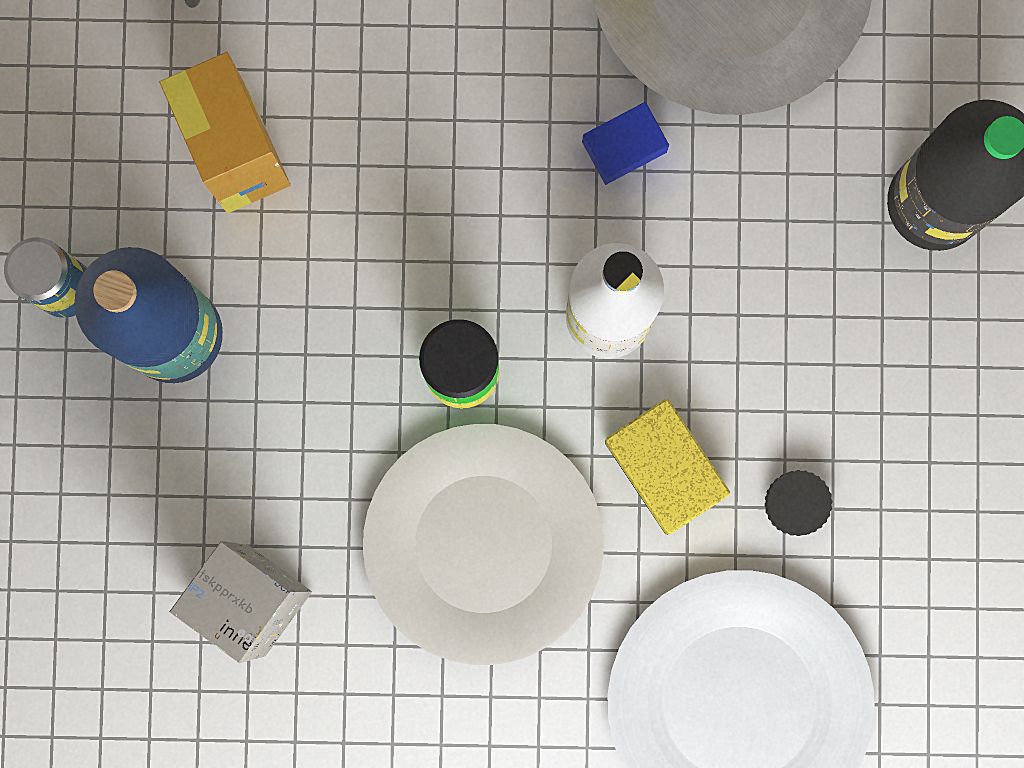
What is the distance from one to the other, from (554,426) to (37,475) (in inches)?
17.98

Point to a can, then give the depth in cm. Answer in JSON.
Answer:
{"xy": [44, 275], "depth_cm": 198.8}

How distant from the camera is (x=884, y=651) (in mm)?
2092

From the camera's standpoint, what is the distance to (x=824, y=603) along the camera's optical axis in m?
2.077

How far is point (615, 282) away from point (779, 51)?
41.4cm

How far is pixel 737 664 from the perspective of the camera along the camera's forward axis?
2088 mm

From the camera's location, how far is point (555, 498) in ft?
6.873

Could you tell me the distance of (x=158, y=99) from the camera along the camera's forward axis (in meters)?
2.136

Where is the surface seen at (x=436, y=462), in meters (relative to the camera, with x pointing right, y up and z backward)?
(-0.066, -0.069, -2.096)

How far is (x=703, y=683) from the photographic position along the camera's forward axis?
6.845ft

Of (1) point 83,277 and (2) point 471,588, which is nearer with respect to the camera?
(1) point 83,277

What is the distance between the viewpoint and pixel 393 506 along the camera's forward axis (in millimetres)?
2092

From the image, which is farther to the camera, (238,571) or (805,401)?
(805,401)

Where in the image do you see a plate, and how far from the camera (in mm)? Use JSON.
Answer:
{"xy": [483, 544], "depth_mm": 2097}

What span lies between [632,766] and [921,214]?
1.746 ft

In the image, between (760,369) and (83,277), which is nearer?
(83,277)

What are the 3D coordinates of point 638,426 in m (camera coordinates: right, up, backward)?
(0.109, -0.037, -2.069)

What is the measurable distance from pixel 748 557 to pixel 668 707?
0.148m

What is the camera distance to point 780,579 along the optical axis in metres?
2.079
